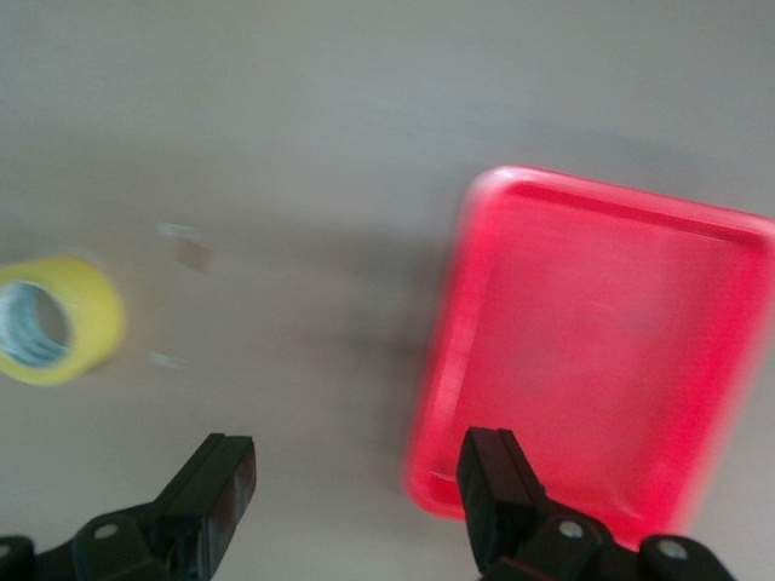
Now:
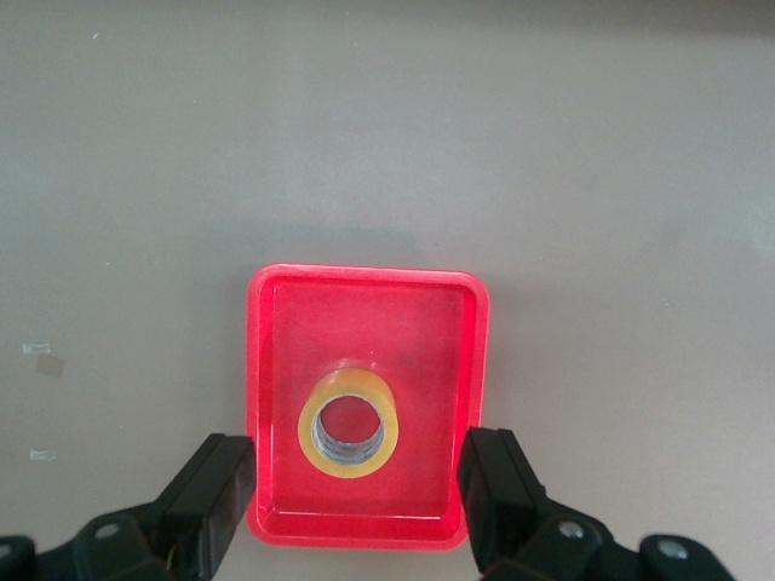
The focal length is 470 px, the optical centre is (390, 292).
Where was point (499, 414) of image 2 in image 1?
[739, 407]
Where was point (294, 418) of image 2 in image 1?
[482, 369]
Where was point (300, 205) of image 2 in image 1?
[555, 92]
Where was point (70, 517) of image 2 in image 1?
[190, 437]
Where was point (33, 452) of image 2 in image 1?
[157, 355]
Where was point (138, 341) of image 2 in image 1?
[305, 242]
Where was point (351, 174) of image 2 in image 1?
[635, 60]
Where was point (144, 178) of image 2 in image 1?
[352, 23]
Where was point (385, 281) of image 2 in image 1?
[651, 214]
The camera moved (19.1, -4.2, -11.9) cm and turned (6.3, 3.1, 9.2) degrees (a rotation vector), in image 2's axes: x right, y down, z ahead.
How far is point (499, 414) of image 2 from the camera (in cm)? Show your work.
Same point in image 1: (739, 407)
Lens distortion: small
Corrected for the turn = (739, 407) rotated by (-6.3, -3.1, -9.2) degrees = (727, 402)
Parallax in x = 727 − 499 = 228 px
Pixels from centre = 727 − 390 = 337 px
Depth = (focal length × move right − pixels from centre × move ahead) ÷ parallax = (470 × 19.1 − 337 × (-11.9)) ÷ 228 = (8977 − (-4010.3)) ÷ 228 = 12987.3 ÷ 228 = 57.0 cm
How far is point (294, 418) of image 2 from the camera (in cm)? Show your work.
Same point in image 1: (482, 369)
Lens distortion: small
Corrected for the turn = (482, 369) rotated by (-6.3, -3.1, -9.2) degrees = (473, 408)
Parallax in x = 473 − 294 = 179 px
Pixels from centre = 473 − 390 = 83 px
Depth = (focal length × move right − pixels from centre × move ahead) ÷ parallax = (470 × 19.1 − 83 × (-11.9)) ÷ 179 = (8977 − (-987.7)) ÷ 179 = 9964.7 ÷ 179 = 55.7 cm
